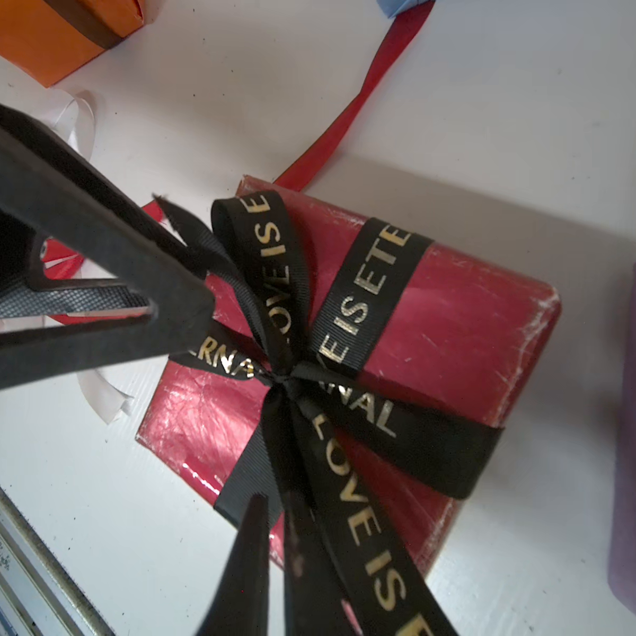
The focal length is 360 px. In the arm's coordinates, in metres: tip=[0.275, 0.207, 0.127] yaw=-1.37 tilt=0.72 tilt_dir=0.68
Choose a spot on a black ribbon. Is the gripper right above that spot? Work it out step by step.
Black ribbon: at (355, 297)
Where the gripper would land: (350, 439)
Error right in the image ≈ 0.018 m
Error up in the image ≈ 0.062 m
Image right, in the arm's axes = (cos(yaw), sin(yaw)) = (cos(-1.37), sin(-1.37)) = (0.199, -0.980)
Image up, in the arm's axes = (-sin(yaw), cos(yaw)) = (0.980, 0.199)
Move = error right × image right + error up × image up = 0.018 × (0.199, -0.980) + 0.062 × (0.980, 0.199) = (0.064, -0.005) m
Target = tip + move = (0.275, 0.207) + (0.064, -0.005) = (0.339, 0.202) m
Length of the move = √(0.064² + (-0.005)²) = 0.064 m
Lined up (within 0.02 m)? 0.064 ≥ 0.02, so no
